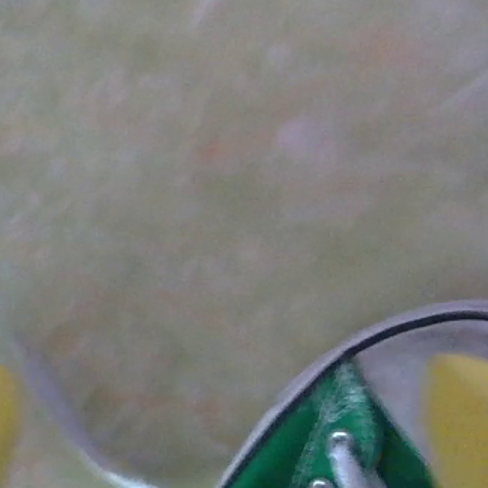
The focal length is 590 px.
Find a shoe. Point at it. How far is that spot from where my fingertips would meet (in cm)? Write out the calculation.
Where the fingertips would meet: at (218, 389), depth ≈ 9.3 cm
Shoe: at (342, 451), depth ≈ 18.8 cm
Forward = object depth - fingertip depth = 18.8 - 9.3 = 9.5 cm
Right of the fingertips ≈ 4.2 cm
Down from the fingertips ≈ 5.8 cm
Straight-line distance = sqrt(forward^2 + right^2 + down^2) = sqrt(9.5^2 + 4.2^2 + 5.8^2) = 11.9 cm
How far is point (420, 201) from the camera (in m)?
0.241
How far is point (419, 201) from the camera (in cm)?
24.1
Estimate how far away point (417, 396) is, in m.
0.183
